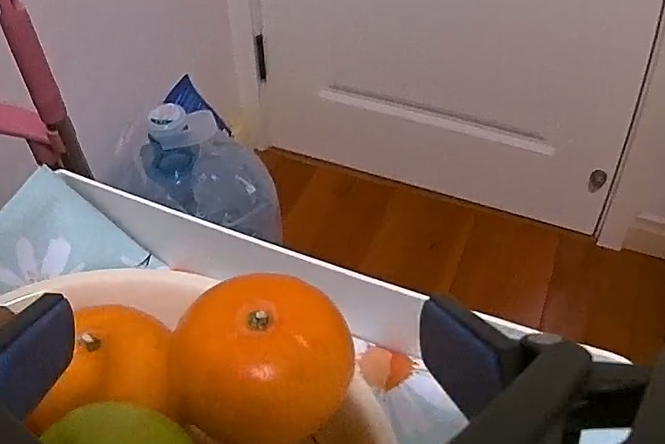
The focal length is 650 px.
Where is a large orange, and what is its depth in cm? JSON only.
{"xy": [260, 351], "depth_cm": 17.9}
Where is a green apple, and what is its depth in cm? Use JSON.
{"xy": [110, 442], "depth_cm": 15.6}
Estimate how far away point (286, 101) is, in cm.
141.3
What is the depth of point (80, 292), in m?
0.253
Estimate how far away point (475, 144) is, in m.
1.230
